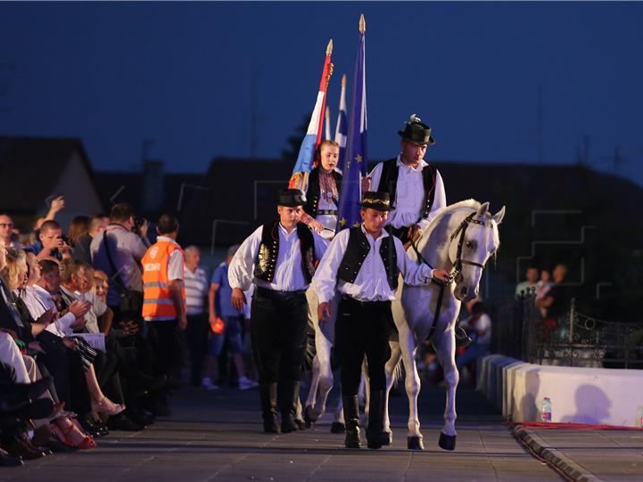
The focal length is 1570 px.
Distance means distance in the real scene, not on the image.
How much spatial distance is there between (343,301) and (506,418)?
520cm

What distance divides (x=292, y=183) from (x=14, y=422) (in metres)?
6.11

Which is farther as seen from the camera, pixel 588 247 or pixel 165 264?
pixel 588 247

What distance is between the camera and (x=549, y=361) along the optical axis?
17.5 m

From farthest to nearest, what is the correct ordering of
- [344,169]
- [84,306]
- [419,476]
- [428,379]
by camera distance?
[428,379] → [344,169] → [84,306] → [419,476]

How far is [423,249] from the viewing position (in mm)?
13879

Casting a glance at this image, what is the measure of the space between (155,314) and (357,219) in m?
2.71

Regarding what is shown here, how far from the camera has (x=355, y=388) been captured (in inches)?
528

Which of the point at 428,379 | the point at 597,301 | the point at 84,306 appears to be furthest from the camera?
the point at 597,301

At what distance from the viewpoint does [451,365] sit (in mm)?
13862

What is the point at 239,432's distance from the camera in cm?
1498

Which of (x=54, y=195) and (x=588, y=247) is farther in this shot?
(x=588, y=247)

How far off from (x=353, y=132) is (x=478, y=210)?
3.10m

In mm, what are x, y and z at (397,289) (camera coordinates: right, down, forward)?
(669, 425, 13833)

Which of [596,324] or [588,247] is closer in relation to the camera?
[596,324]

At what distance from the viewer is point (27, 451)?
11.7 meters

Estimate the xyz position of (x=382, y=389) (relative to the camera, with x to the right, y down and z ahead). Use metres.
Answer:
(0.52, 1.28, 13.43)

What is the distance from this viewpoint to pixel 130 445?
13188mm

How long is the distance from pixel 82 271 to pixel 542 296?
42.0 ft

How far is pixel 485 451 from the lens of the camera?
529 inches

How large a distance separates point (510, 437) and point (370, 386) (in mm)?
2422

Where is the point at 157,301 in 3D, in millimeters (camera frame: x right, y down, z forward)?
(-1780, 658, 17009)

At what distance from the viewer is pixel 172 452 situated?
41.4 feet
